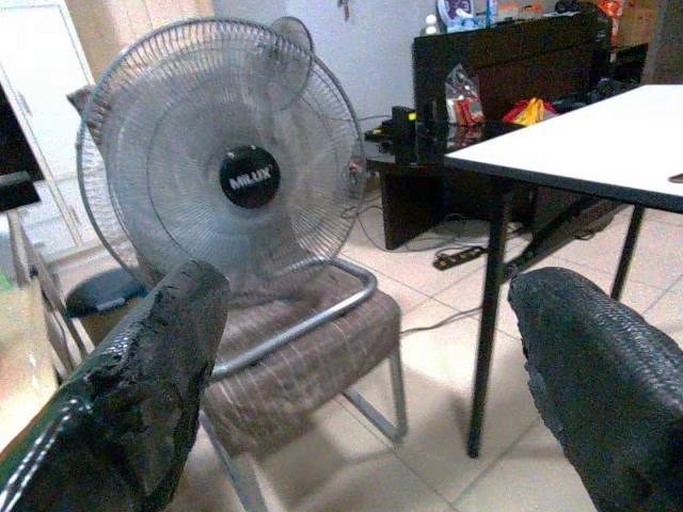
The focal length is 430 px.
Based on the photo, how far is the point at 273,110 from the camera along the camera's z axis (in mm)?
651

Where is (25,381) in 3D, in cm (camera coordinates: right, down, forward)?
(-23.0, 9.4, 31.8)

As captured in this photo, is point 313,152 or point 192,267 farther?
point 313,152

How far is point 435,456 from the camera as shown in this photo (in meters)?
0.955

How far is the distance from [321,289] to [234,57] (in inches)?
17.60

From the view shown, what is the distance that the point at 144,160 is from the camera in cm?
59.8

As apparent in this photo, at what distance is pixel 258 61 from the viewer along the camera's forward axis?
634 millimetres

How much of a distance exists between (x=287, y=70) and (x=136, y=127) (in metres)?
0.235

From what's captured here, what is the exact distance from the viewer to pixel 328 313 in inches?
30.77

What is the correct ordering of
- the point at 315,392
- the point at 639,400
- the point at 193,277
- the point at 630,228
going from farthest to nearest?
the point at 630,228 → the point at 315,392 → the point at 193,277 → the point at 639,400

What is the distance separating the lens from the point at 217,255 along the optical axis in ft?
2.218

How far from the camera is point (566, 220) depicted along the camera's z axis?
696 millimetres

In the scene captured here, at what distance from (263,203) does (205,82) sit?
187mm

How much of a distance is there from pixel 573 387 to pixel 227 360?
707 millimetres

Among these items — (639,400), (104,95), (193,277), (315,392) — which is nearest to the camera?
(639,400)

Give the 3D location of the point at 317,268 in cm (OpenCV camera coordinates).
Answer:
(-3.7, 2.7, 79.0)

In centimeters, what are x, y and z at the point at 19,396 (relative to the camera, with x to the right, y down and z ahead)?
(-22.3, 10.0, 30.4)

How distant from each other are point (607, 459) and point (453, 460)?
0.990 metres

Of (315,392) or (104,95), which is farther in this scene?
(315,392)

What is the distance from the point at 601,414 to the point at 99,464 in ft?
0.247

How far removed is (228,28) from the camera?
62.3 centimetres

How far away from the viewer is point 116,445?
0.060m

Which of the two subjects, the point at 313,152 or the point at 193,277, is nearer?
the point at 193,277
